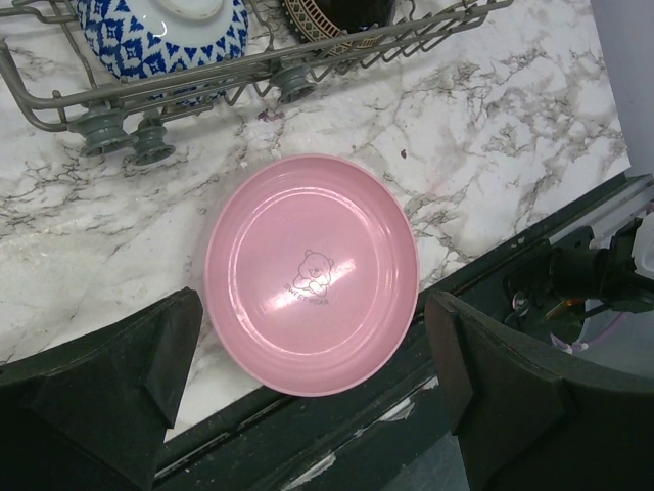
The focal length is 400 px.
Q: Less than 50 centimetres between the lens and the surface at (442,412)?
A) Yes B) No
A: A
